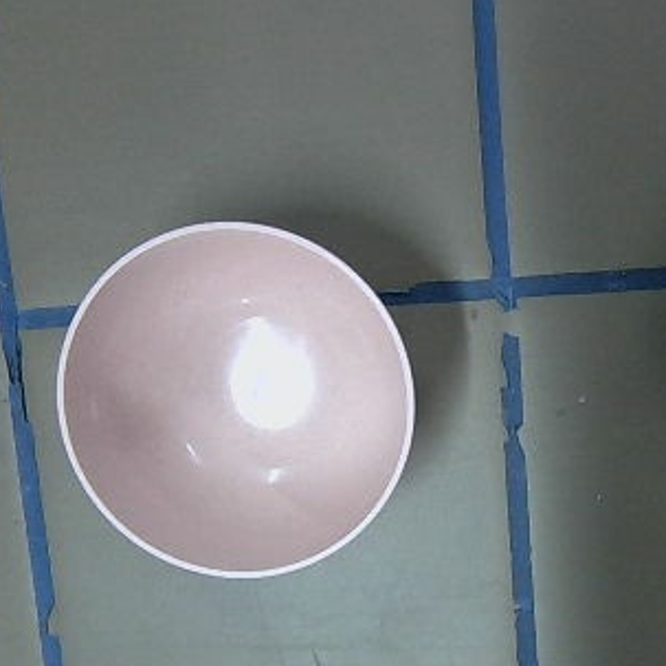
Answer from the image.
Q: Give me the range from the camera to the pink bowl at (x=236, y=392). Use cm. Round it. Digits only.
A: 48
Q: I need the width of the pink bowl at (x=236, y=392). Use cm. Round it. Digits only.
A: 15
